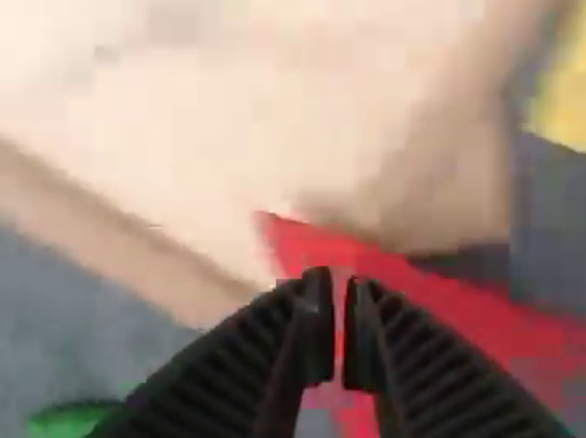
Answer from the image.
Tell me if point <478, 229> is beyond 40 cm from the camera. No.
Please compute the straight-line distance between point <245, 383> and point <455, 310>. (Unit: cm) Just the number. 7.9
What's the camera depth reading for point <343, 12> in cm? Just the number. 15.9
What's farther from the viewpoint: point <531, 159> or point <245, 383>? point <531, 159>
